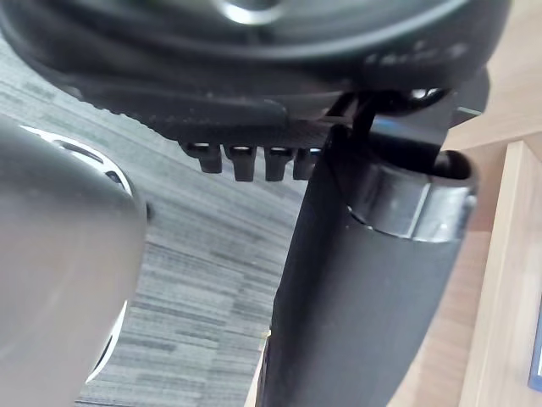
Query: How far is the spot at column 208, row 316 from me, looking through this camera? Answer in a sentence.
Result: The camera is 60.0cm from the spot at column 208, row 316.
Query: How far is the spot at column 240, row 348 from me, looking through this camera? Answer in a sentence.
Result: The camera is 63.4cm from the spot at column 240, row 348.
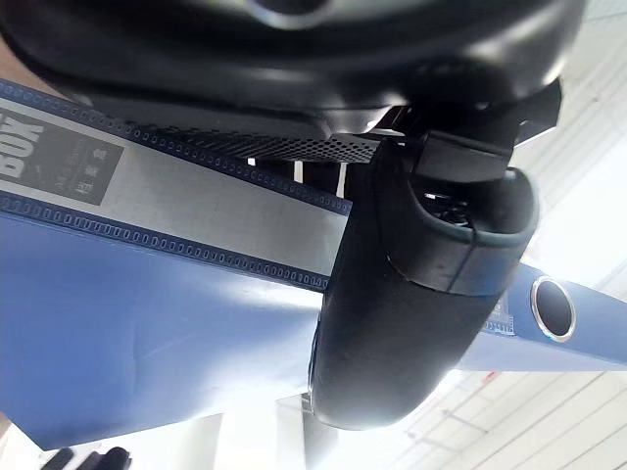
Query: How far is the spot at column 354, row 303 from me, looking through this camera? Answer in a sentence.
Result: The camera is 5.7cm from the spot at column 354, row 303.
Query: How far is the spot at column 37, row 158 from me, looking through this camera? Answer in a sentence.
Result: The camera is 6.8cm from the spot at column 37, row 158.
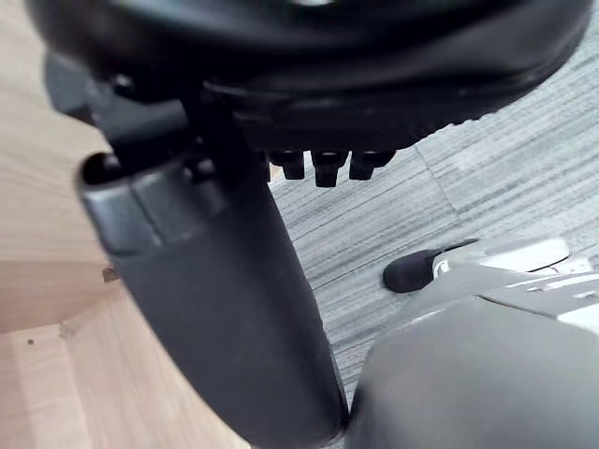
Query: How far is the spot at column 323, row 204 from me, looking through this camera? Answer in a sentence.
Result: The camera is 62.9cm from the spot at column 323, row 204.
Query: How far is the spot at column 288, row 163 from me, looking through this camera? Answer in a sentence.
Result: The camera is 11.2cm from the spot at column 288, row 163.
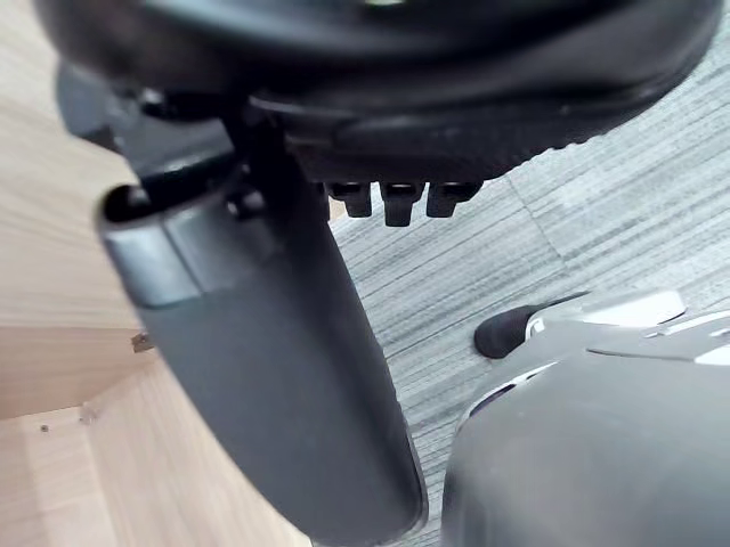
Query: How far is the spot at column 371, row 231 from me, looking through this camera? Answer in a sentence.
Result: The camera is 65.3cm from the spot at column 371, row 231.
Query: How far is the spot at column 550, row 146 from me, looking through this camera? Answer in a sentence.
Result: The camera is 6.0cm from the spot at column 550, row 146.
